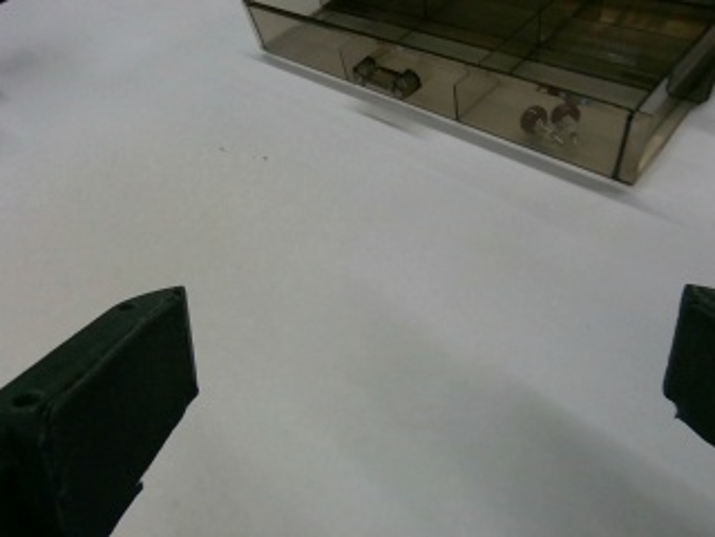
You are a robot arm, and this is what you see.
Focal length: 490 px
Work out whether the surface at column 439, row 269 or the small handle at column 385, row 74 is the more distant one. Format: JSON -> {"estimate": "small handle at column 385, row 74"}
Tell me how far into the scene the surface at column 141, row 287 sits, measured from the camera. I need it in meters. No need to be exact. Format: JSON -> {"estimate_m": 0.20}
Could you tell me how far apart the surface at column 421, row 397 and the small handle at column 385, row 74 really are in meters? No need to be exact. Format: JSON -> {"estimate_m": 0.15}
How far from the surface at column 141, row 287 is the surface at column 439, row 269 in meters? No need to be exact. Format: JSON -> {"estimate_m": 0.12}
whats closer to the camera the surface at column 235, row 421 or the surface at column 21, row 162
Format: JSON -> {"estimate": "surface at column 235, row 421"}
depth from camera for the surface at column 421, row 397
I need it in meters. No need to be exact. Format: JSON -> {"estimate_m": 0.14}
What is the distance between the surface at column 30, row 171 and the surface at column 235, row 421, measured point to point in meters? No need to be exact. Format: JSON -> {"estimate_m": 0.22}
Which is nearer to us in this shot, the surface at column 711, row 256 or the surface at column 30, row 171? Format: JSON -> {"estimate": "surface at column 711, row 256"}
